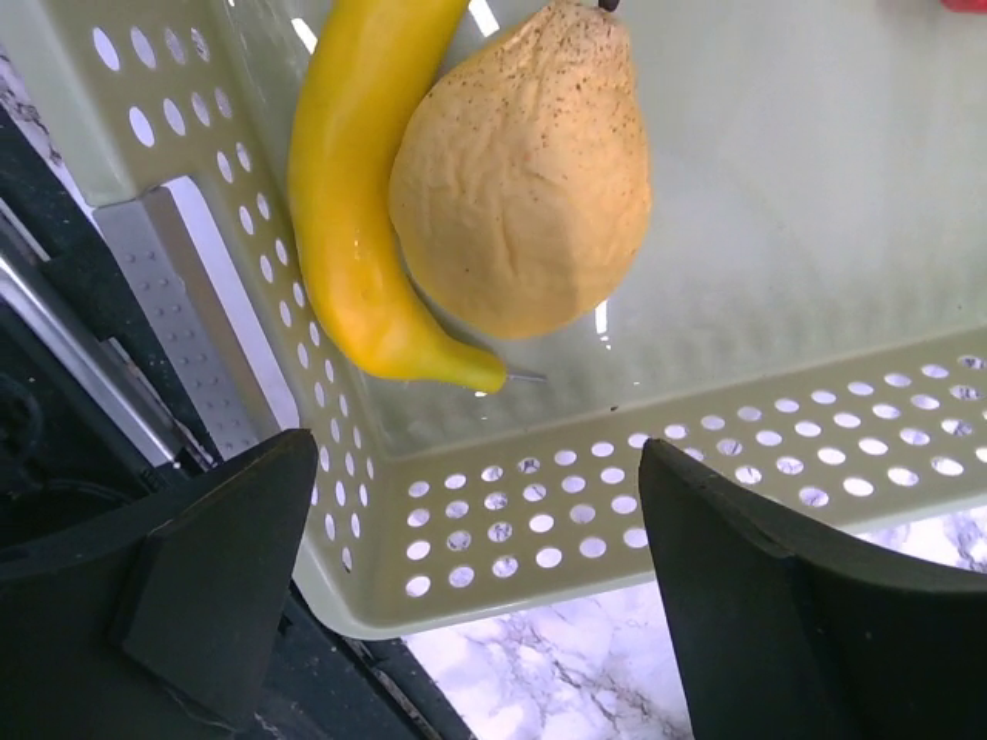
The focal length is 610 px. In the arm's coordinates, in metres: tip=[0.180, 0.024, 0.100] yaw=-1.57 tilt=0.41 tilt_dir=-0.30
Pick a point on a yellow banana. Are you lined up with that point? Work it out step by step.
Yellow banana: at (381, 47)
Spot straight below the gripper: (453, 332)
Offset right in the picture: about -0.016 m
Offset up in the picture: about 0.090 m
Picture right, in the arm's axes = (cos(yaw), sin(yaw)) = (cos(-1.57), sin(-1.57)) = (0.001, -1.000)
Picture up, in the arm's axes = (-sin(yaw), cos(yaw)) = (1.000, 0.001)
Move = offset right * picture right + offset up * picture up = -0.016 * (0.001, -1.000) + 0.090 * (1.000, 0.001) = (0.090, 0.016) m
Goal = tip + move = (0.180, 0.024) + (0.090, 0.016) = (0.270, 0.040) m
Length of the move = sqrt(0.090^2 + 0.016^2) = 0.091 m
Lined up (within 0.02 m)? 0.091 >= 0.02, so no
